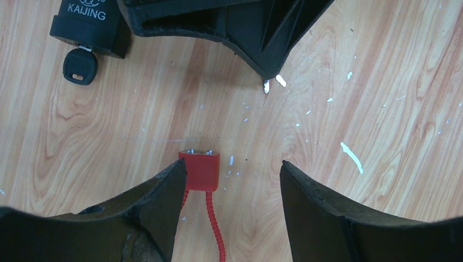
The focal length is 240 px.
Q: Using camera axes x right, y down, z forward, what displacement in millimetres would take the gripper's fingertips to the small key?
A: (-124, -75, 40)
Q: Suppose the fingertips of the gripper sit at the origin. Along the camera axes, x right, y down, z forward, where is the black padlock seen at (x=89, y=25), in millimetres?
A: (-110, -99, 28)
